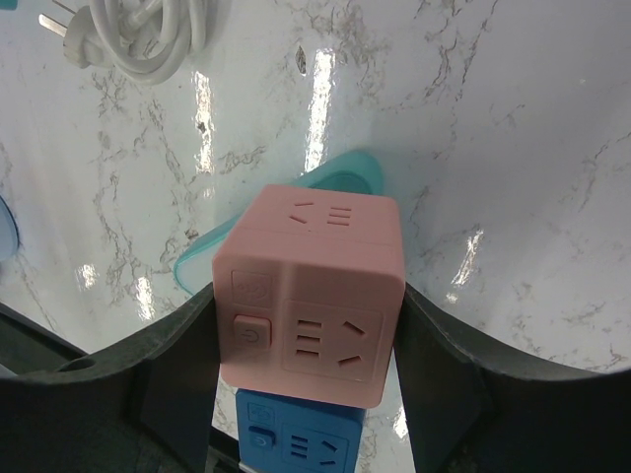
| the white plug distance from viewpoint | 22 cm. |
| distance from camera to the pink cube at (311,291) | 12 cm. |
| gripper opening for the pink cube at (311,291) | 6 cm. |
| the blue cube at (301,439) range from camera | 17 cm. |
